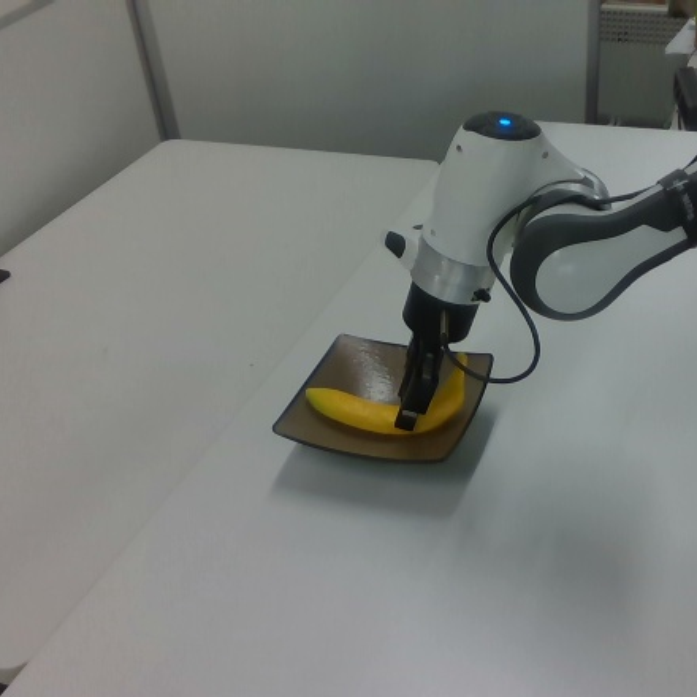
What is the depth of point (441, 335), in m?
0.99
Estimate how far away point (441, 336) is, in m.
0.99
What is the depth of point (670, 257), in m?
0.84
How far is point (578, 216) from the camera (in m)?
0.85
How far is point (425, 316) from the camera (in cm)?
98.4
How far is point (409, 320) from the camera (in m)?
1.00
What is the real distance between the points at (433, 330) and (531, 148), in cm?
21.4
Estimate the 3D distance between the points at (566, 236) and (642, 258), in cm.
7.0
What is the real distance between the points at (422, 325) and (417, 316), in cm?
1.1
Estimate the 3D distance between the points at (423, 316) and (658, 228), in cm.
26.4
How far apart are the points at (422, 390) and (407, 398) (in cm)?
2.1
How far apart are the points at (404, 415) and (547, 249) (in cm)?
29.7
